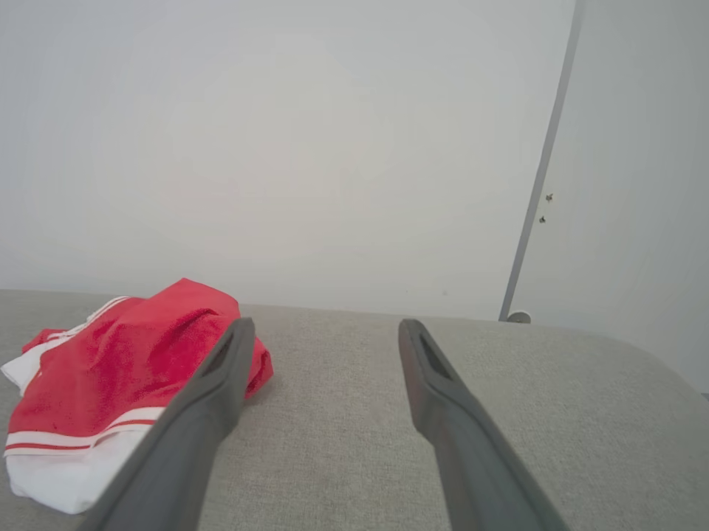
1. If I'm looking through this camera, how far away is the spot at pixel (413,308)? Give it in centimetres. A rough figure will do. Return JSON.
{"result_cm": 66}
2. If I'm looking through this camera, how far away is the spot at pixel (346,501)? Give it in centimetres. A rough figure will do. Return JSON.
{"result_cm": 24}
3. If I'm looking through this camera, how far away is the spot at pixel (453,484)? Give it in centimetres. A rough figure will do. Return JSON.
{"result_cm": 7}
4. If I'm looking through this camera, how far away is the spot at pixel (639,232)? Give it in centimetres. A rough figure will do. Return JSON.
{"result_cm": 66}
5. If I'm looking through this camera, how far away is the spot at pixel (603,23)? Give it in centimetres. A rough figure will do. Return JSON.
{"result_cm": 52}
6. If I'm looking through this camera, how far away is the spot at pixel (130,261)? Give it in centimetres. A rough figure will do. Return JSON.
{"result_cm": 64}
